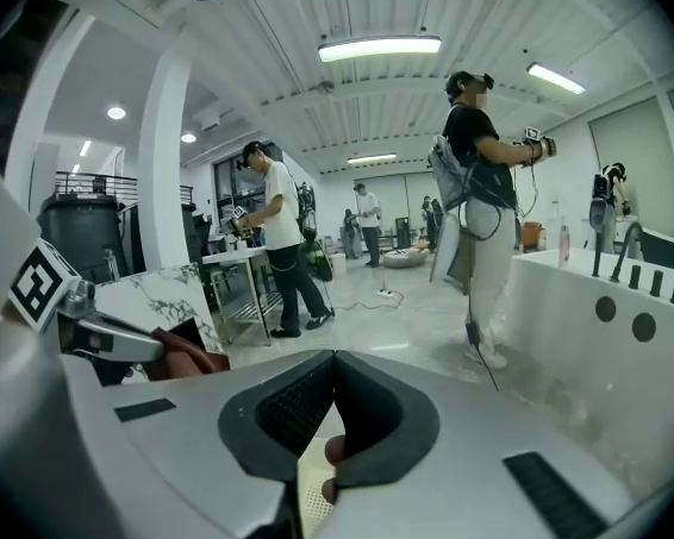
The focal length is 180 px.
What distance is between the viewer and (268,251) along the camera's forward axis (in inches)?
52.06

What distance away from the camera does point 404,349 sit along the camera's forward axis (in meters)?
1.15

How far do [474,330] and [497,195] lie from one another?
680mm

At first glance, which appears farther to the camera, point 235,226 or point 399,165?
point 399,165

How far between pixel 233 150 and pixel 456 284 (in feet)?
26.80

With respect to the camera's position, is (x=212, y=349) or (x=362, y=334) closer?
(x=212, y=349)

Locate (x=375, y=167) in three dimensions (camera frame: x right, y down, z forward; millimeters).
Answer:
(1199, -3134, 5007)

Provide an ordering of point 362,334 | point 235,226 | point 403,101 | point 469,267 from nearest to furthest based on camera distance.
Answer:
1. point 235,226
2. point 362,334
3. point 469,267
4. point 403,101

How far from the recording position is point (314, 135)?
3.15 meters

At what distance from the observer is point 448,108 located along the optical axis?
2.24m

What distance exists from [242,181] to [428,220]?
666.7 centimetres

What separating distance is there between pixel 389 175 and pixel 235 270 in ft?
16.84

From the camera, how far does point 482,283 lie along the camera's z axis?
30.46 inches

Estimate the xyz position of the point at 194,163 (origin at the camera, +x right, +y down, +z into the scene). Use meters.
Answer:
(-5.906, -4.349, 5.597)

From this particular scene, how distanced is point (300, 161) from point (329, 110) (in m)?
1.77

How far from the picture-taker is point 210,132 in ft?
14.71

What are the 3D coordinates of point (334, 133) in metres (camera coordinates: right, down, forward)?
(-0.054, -2.808, 3.186)

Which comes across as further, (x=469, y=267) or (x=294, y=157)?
(x=294, y=157)

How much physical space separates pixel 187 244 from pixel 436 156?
201.1cm

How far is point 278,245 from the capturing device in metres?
1.26

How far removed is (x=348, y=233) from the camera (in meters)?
5.17

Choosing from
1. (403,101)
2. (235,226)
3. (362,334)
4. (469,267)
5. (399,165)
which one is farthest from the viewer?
(399,165)

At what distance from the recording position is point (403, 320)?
1.53 metres
